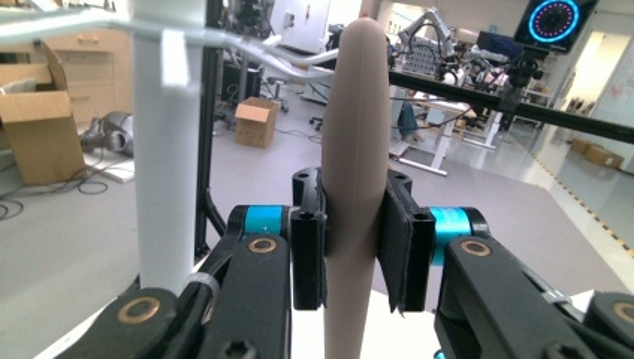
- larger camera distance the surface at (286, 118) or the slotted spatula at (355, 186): The surface at (286, 118)
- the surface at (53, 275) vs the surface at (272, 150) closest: The surface at (53, 275)
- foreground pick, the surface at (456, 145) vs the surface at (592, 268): The surface at (592, 268)
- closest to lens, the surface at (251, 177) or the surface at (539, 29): The surface at (539, 29)
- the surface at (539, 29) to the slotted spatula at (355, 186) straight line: 3.0 ft
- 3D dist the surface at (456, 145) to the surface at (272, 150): 9.8 ft
